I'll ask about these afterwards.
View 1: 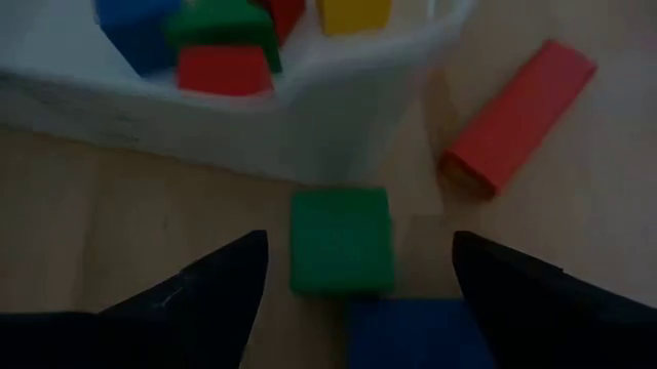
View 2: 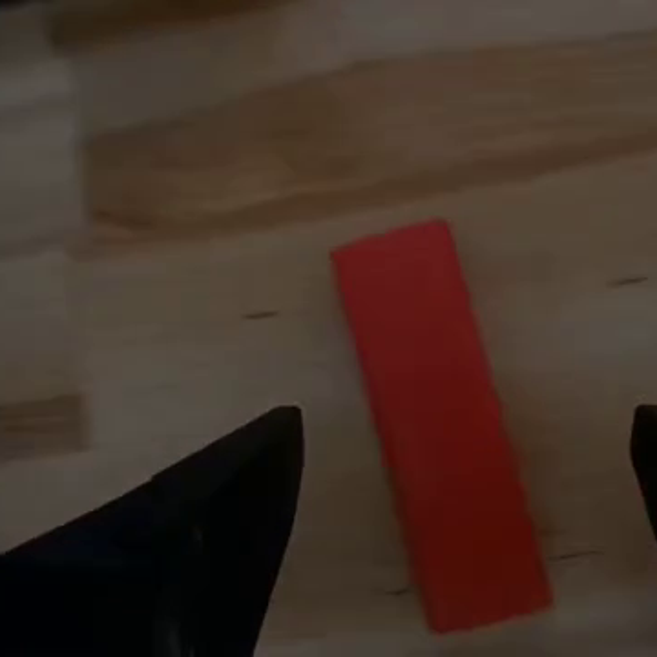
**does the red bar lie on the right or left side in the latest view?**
right

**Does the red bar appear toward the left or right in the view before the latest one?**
right

